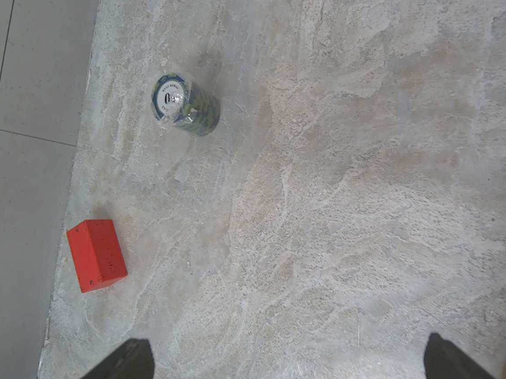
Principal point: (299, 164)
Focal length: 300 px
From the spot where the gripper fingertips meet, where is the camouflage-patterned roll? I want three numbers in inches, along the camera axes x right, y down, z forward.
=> (-3.2, -4.1, 5.4)
